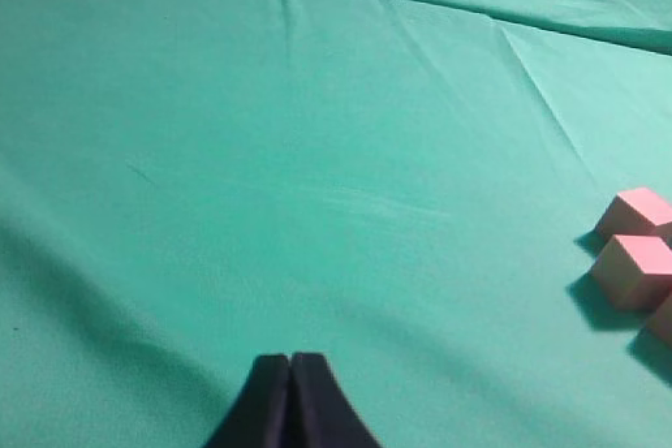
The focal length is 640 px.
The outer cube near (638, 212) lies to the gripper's right.
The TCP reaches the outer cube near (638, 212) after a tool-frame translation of 20.4 cm to the right, 5.1 cm down and 25.5 cm forward.
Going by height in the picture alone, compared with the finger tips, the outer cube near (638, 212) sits higher.
